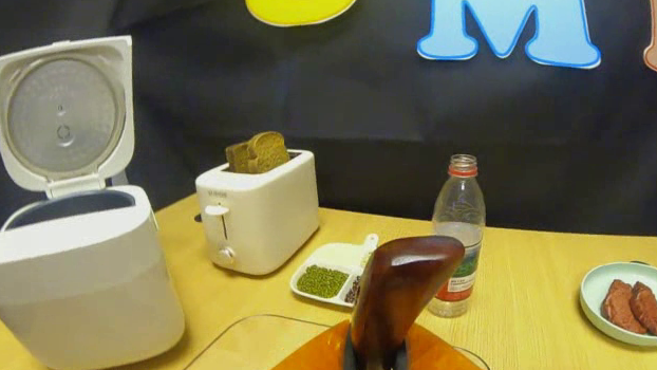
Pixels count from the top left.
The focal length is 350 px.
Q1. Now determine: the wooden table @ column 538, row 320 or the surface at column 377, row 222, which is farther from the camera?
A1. The surface at column 377, row 222.

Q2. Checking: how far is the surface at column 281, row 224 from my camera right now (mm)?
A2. ~510 mm.

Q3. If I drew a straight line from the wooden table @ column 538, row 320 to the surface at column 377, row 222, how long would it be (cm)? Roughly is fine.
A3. ~39 cm.

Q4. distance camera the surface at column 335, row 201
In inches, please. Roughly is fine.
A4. ~30 in.

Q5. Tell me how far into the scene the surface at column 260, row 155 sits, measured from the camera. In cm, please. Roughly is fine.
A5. ~50 cm.

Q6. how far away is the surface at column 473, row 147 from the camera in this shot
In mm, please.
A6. ~610 mm.

